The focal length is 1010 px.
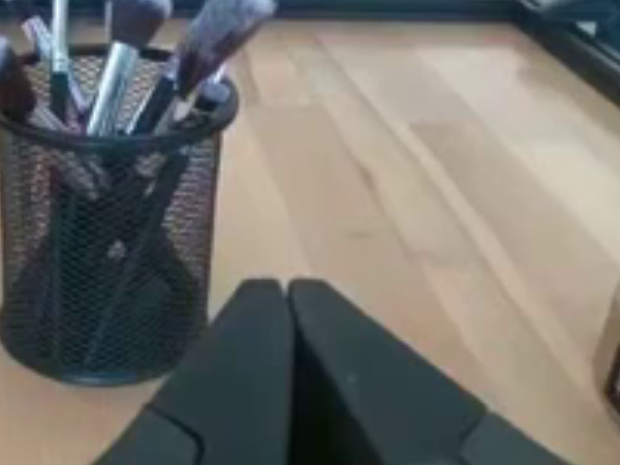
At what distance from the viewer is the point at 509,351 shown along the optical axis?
413 millimetres

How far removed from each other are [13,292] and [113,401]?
0.172 ft

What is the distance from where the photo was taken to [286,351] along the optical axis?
0.091 m

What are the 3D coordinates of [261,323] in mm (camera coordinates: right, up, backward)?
(-5, -8, -95)

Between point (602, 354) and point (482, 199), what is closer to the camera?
point (602, 354)

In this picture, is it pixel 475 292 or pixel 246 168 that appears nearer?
pixel 475 292

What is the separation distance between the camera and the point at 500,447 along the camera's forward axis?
0.074 meters

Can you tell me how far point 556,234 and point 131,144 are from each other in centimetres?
25.7

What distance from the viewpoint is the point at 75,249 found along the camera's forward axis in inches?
13.17

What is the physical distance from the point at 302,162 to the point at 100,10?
24.4 cm

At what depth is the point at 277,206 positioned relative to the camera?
49.7 centimetres

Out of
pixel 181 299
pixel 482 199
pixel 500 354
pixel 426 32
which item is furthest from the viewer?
pixel 426 32

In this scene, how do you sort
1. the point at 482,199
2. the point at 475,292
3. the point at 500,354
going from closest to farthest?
the point at 500,354 → the point at 475,292 → the point at 482,199

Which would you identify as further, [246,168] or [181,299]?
[246,168]

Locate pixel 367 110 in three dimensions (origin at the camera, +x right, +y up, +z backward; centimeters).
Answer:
(3.3, 7.5, -61.8)

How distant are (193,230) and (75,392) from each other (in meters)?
0.071

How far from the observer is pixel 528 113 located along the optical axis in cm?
64.0

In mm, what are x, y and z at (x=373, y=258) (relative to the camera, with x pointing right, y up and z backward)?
(27, -11, -466)

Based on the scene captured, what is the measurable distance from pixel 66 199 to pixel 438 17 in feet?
1.730

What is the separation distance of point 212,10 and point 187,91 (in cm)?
3.4

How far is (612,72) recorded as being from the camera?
2.242 feet

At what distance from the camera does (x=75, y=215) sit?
327mm

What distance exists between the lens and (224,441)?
72 mm
